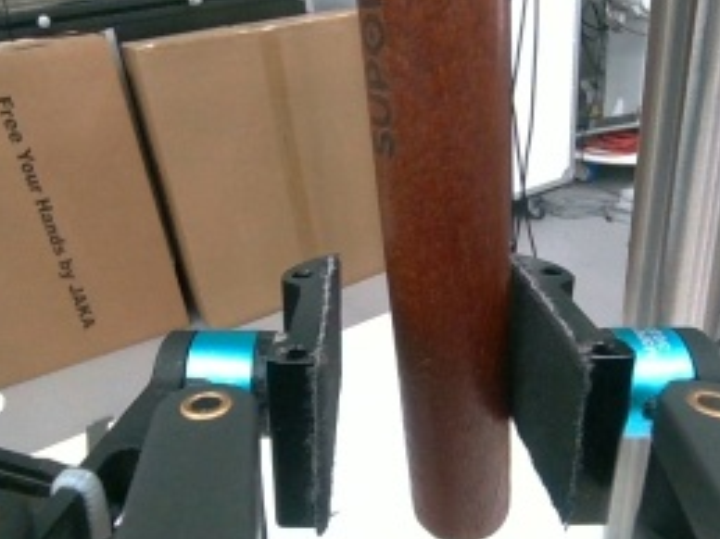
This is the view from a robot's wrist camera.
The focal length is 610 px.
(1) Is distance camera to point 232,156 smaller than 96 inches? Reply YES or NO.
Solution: YES
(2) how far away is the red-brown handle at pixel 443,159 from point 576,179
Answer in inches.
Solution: 114.1 inches
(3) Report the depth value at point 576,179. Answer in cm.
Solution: 277.7 centimetres
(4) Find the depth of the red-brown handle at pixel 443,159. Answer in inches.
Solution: 3.2 inches
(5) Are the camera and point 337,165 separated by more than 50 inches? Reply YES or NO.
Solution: YES
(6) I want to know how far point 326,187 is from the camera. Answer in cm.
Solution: 199.7 centimetres
